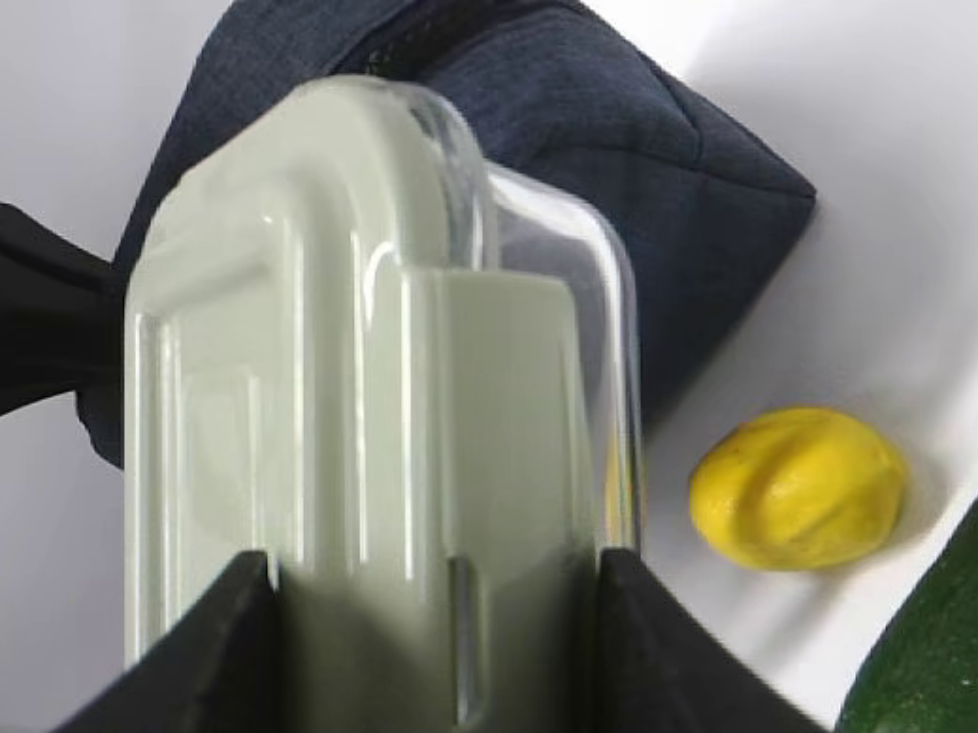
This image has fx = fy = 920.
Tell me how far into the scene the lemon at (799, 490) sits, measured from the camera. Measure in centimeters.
29.7 cm

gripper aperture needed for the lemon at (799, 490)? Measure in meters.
0.068 m

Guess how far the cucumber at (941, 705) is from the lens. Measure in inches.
9.5 in

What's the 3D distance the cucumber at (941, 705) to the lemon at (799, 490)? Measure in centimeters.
7.7 cm

